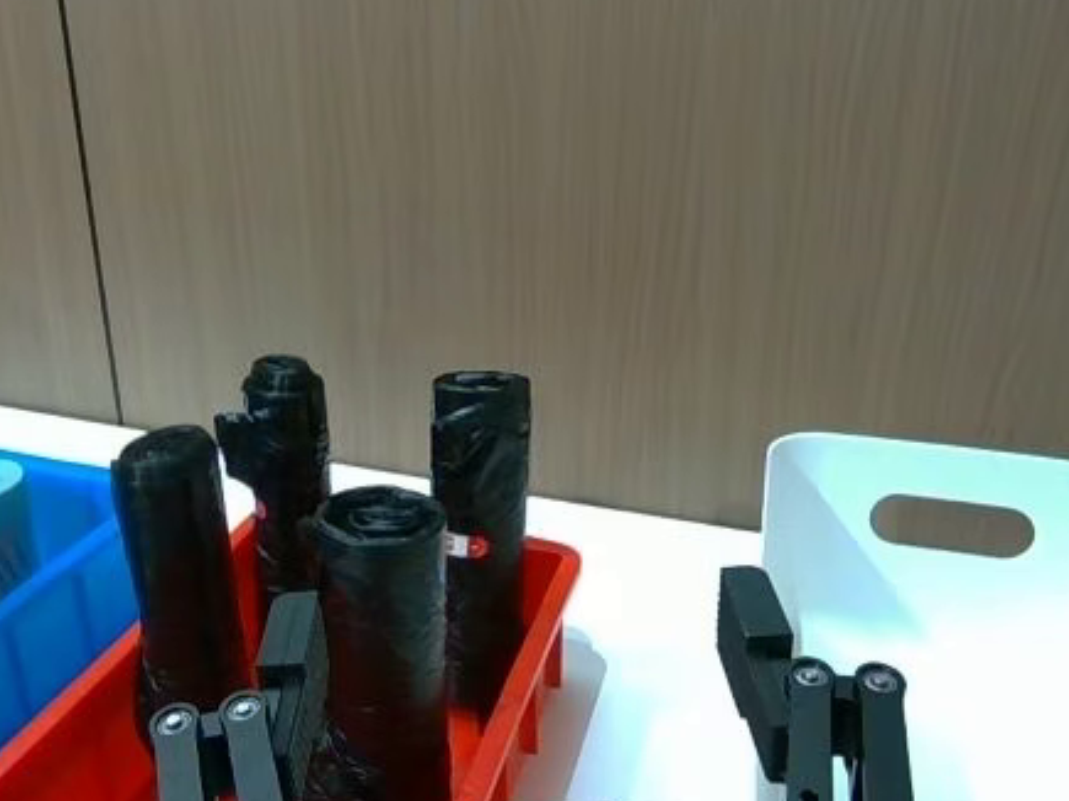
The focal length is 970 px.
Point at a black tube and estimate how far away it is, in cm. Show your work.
Location: (168, 470)
Endpoints: (135, 587), (233, 578)
Span in the image = √((233 - 135)² + (587 - 578)²) = 98 px
Real span ≈ 3.8 cm
Depth = focal length × real span / span in the image = 970 × 3.8 / 98 = 37.6 cm
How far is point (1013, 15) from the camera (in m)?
0.484
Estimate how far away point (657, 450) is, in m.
0.628
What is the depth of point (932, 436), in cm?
56.6
